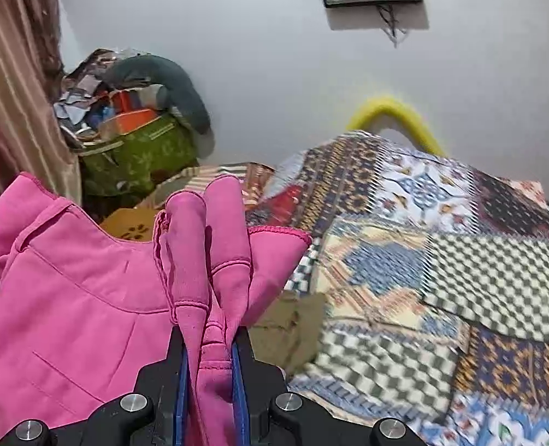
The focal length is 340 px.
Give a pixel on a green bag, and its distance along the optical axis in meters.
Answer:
[137, 156], 1.433 meters

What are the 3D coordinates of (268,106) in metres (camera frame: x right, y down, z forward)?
(-0.012, -0.555, 1.558)

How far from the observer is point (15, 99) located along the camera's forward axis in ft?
4.061

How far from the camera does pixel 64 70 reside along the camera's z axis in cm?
162.8

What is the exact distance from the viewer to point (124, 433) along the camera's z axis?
0.056 m

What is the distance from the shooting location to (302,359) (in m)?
0.358

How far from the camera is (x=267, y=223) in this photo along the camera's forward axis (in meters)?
0.653

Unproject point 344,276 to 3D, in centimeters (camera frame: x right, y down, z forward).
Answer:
(10.2, 7.3, 47.2)

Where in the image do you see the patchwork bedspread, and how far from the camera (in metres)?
[460,287], 0.414 metres

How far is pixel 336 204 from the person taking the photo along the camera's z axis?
628 millimetres

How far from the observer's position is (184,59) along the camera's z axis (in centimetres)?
154.9

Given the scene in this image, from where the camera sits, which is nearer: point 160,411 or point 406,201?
point 160,411

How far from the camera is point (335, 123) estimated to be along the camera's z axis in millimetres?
1487

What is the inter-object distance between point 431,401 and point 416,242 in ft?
0.947

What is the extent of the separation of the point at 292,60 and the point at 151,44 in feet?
2.548

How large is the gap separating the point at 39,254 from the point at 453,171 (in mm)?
722

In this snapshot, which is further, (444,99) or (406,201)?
(444,99)

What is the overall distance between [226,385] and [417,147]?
1.484 m

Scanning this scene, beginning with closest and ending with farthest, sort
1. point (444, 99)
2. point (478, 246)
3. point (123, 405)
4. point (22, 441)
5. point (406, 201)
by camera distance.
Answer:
point (22, 441) → point (123, 405) → point (478, 246) → point (406, 201) → point (444, 99)
